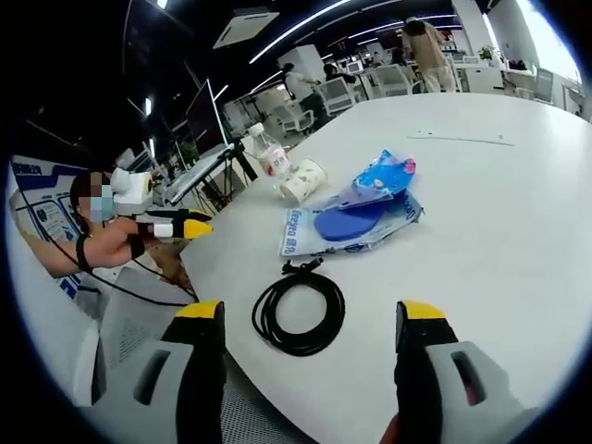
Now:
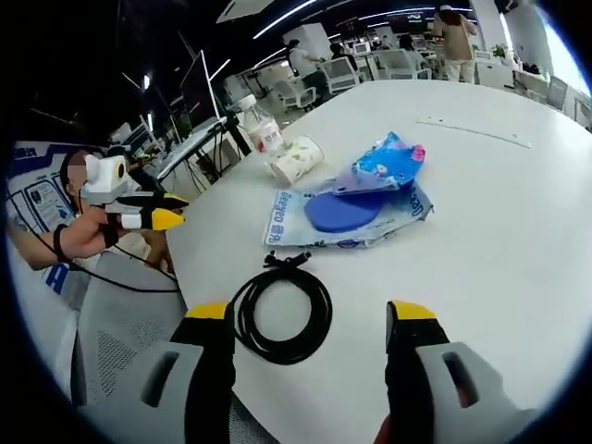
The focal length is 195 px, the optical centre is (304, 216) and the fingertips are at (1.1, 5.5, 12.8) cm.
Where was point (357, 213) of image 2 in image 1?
[360, 222]
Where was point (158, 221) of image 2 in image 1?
[190, 229]
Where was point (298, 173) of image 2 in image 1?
[305, 193]
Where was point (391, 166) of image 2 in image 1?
[386, 180]
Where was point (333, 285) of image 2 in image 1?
[343, 284]
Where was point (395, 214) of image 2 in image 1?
[392, 219]
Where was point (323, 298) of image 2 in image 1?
[336, 296]
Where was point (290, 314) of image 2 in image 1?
[308, 311]
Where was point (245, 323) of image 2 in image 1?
[267, 322]
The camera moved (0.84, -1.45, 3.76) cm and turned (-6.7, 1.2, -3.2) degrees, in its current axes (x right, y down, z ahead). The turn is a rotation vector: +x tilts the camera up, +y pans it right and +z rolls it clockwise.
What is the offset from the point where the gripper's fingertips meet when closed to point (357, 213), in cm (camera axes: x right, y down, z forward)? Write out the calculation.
Same point in image 1: (360, 222)
Lens distortion: too large to triangulate
Estimated depth: about 23.0 cm
Right of the camera = (x - centre x) * depth / focal length = (357 - 304) * 23.0 / 195 = 6.3 cm
Down from the camera = (y - centre y) * depth / focal length = (213 - 216) * 23.0 / 195 = -0.4 cm
Offset = (right, down, depth) - fingertips = (6.3, -0.4, 23.0) - (1.1, 5.5, 12.8) = (5.2, -5.9, 10.2) cm
Between the fingers? no
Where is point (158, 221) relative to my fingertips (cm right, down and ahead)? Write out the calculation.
Same point in image 1: (190, 229)
Lens distortion: too large to triangulate
Estimated depth: about 21.0 cm
Right of the camera: about -19.8 cm
Down from the camera: about 0.7 cm
Offset = (right, down, depth) - fingertips = (-19.8, 0.7, 21.0) - (1.1, 5.5, 12.8) = (-20.9, -4.8, 8.2) cm
Between the fingers? no
